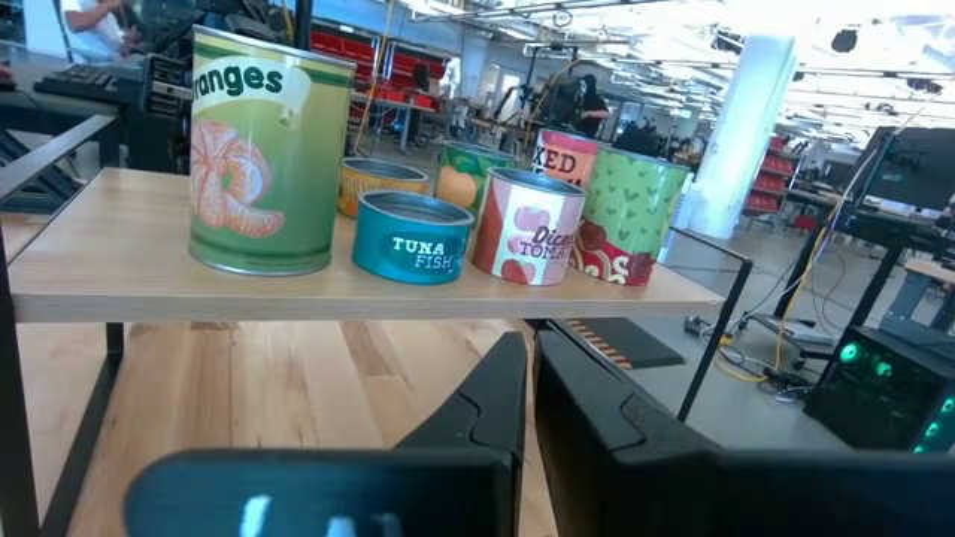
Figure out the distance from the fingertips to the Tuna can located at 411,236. 17 cm
